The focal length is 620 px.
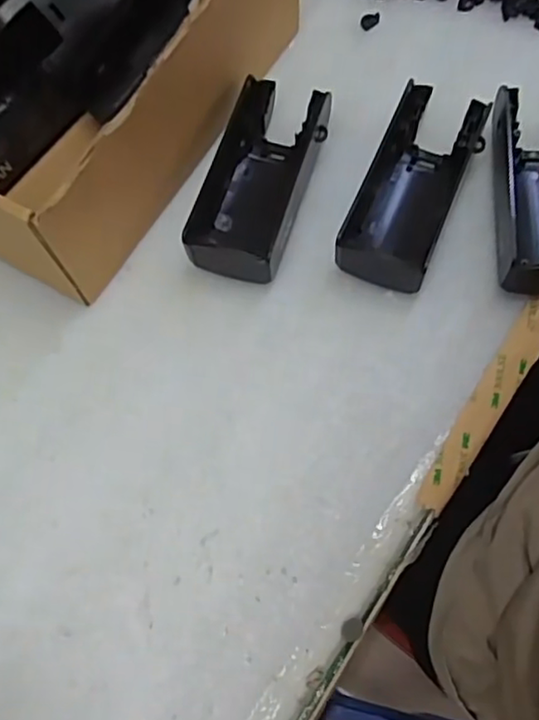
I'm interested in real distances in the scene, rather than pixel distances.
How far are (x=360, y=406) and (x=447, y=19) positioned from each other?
0.238 metres

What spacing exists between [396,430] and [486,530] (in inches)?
8.49

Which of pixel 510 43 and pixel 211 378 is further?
pixel 510 43

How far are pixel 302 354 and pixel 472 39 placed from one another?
0.216m

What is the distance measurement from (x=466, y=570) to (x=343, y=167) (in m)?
0.289

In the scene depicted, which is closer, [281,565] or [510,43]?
[281,565]

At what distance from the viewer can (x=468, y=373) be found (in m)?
0.289

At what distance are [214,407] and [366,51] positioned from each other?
22.9 centimetres

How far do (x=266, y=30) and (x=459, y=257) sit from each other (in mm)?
165

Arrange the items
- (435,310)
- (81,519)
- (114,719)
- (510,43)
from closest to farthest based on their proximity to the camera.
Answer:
(114,719), (81,519), (435,310), (510,43)

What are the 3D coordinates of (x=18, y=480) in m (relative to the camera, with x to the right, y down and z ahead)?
(-0.115, 0.057, 0.286)

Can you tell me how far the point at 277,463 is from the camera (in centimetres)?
27.9

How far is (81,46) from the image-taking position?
0.361 meters

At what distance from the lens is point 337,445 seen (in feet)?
0.919

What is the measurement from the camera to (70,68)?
0.360 m

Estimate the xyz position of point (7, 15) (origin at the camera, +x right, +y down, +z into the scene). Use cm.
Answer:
(-13.0, -16.9, 34.1)

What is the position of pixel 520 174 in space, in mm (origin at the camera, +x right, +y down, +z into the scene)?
(130, -93, 329)

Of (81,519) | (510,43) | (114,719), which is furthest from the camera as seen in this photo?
(510,43)

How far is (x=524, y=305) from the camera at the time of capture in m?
0.300

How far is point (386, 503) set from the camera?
0.267 m

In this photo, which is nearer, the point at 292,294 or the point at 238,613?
the point at 238,613

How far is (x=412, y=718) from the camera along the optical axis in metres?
0.576

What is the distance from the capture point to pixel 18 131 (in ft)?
1.137
